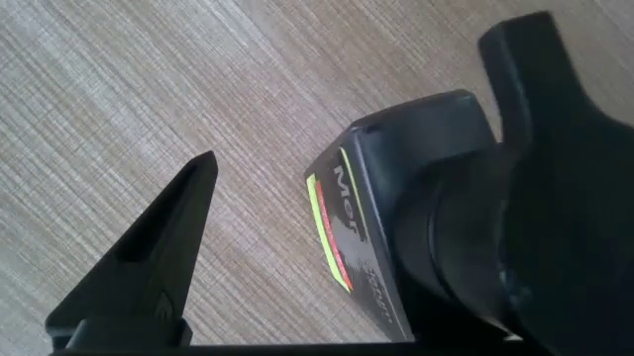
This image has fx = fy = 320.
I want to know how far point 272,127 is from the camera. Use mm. Roughly 175 mm from the viewpoint.
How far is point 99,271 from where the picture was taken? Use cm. Close to 7.3 cm.
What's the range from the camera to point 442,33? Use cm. I'd say 18.6 cm.
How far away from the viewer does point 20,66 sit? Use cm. That's 16.4 cm.
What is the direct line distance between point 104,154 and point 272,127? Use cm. About 8.8 cm apart.
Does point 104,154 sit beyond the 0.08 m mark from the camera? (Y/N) Y
